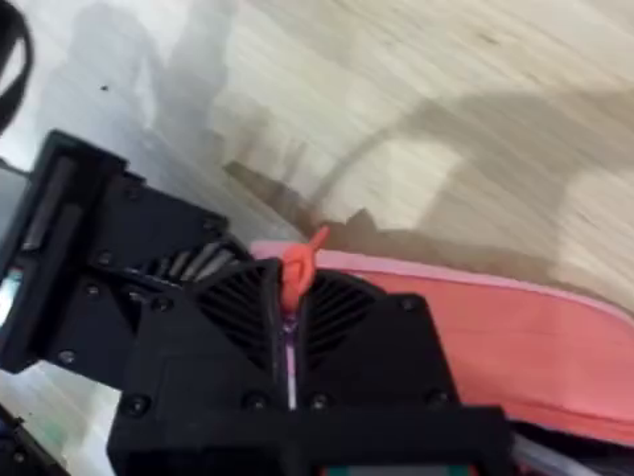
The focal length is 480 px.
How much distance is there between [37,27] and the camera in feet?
1.082

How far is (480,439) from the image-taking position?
0.104 meters

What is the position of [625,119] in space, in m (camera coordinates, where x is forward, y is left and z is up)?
(0.248, -0.151, 0.058)

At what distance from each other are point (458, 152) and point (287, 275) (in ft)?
0.460

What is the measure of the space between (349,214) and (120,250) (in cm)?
13.7

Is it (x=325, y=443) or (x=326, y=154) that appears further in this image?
(x=326, y=154)

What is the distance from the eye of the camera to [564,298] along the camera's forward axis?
0.819 ft

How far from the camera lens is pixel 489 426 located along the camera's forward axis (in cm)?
10.6

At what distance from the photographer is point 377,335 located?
0.493 ft

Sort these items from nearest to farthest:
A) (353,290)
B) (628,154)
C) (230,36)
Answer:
(353,290)
(628,154)
(230,36)

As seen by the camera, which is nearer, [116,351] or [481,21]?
[116,351]

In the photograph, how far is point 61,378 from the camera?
372 millimetres

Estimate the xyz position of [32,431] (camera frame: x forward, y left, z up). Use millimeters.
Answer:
(391, 238, -162)

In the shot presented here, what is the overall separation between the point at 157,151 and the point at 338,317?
0.685ft

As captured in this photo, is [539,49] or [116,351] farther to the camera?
[539,49]

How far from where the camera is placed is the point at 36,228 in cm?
18.5

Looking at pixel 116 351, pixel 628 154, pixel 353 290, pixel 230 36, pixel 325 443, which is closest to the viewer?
pixel 325 443

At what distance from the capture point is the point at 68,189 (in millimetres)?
189

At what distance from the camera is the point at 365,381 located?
134mm

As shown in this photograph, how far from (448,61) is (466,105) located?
2.6 cm

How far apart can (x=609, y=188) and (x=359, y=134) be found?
130 millimetres

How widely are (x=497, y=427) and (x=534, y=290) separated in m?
0.164

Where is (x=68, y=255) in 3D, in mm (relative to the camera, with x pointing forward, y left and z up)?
(192, 102, -7)
